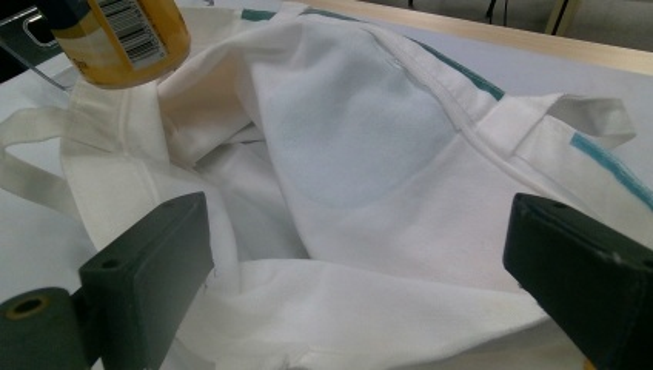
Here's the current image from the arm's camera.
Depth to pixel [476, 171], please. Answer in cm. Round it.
The depth is 18 centimetres.
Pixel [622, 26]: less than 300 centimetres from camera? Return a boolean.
True
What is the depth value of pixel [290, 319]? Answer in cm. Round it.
It's roughly 15 centimetres from the lens.
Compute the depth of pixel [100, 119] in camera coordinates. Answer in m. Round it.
Looks like 0.21 metres.
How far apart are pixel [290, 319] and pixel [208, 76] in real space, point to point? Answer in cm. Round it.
roughly 18 centimetres
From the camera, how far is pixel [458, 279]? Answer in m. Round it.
Somewhere near 0.16 metres.
